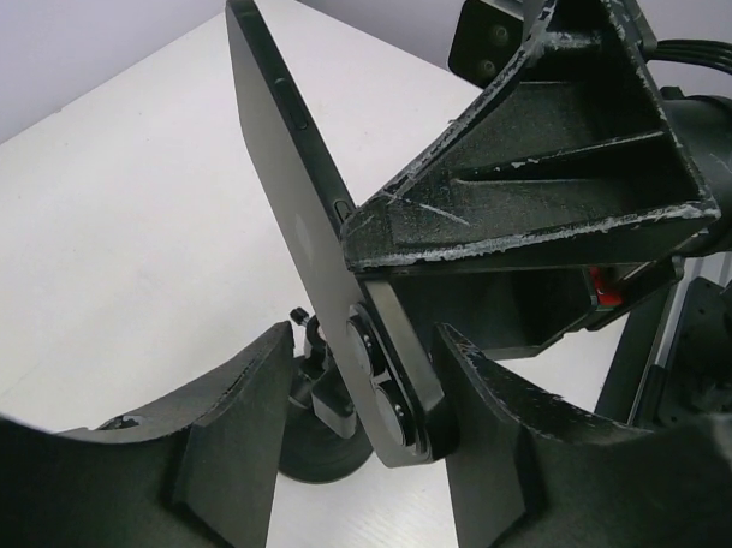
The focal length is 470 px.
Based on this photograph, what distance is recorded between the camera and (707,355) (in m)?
0.452

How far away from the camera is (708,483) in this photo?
33mm

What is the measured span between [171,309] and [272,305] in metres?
0.097

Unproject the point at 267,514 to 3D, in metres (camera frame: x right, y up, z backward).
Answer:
(-0.023, -0.057, -0.110)

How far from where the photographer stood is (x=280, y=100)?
0.132 metres

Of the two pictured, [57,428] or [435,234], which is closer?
[435,234]

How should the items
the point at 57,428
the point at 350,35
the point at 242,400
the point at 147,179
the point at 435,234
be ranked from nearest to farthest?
the point at 242,400 < the point at 435,234 < the point at 57,428 < the point at 147,179 < the point at 350,35

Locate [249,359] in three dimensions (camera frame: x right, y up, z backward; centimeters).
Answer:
(-2.7, -2.0, -10.9)

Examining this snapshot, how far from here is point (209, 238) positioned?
0.503 meters

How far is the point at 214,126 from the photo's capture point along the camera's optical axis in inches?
23.33

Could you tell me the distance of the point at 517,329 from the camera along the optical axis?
18.3 cm

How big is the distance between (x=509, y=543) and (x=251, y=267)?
0.442m

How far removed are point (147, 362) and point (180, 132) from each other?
0.300 meters

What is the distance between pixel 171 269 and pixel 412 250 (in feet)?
1.388

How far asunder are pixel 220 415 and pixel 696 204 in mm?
107

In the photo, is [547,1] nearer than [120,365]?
Yes

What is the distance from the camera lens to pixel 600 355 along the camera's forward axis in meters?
0.476

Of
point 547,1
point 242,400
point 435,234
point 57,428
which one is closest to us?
point 242,400

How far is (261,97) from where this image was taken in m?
0.146

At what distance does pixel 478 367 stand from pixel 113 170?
555 mm

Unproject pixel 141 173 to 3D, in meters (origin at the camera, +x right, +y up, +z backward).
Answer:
(-0.258, 0.115, -0.540)

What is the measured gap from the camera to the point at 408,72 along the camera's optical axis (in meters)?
0.691
